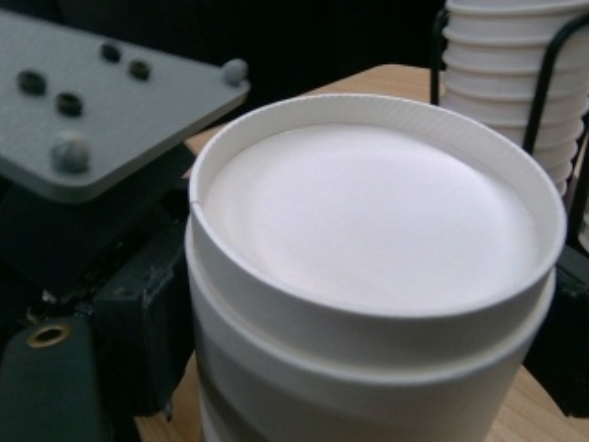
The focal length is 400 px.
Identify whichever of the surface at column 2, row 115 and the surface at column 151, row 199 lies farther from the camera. I'd go with the surface at column 151, row 199.
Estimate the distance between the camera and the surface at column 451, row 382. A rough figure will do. Roughly 5 cm from the viewpoint.
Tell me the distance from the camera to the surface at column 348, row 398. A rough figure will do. Approximately 5 cm.
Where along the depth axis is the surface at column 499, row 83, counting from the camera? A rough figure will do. 21 cm or so.
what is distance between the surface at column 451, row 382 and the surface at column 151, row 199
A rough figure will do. Best guess: 6 cm.
